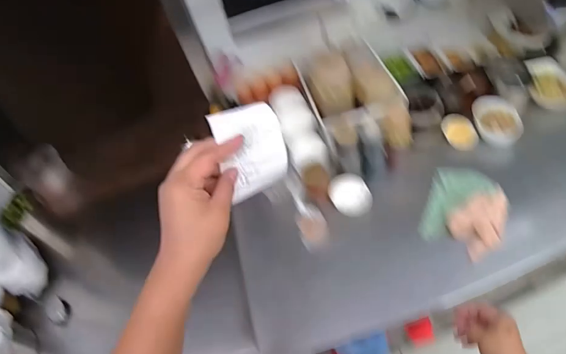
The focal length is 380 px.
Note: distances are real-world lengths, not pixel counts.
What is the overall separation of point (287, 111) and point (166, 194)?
554 mm

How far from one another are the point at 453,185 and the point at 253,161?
0.47 meters

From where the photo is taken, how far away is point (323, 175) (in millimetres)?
733

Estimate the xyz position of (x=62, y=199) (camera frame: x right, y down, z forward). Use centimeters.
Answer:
(-65.6, 6.0, 97.1)

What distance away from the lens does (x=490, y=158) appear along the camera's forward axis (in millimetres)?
745

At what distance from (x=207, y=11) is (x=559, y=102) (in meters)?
0.86

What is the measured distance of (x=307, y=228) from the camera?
717 millimetres

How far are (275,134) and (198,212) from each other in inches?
5.00

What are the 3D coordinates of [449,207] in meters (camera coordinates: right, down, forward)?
(0.315, 0.058, 0.666)

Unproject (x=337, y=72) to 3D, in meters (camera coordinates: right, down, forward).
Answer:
(0.101, -0.202, 0.696)

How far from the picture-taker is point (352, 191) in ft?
2.41

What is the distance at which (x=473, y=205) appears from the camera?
2.126ft

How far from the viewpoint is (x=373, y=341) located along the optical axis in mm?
649

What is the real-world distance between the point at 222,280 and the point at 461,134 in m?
0.59

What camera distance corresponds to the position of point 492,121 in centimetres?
73.2

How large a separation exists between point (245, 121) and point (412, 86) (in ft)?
1.78

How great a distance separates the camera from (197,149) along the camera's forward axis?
1.138 feet

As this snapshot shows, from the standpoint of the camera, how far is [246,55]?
0.83m
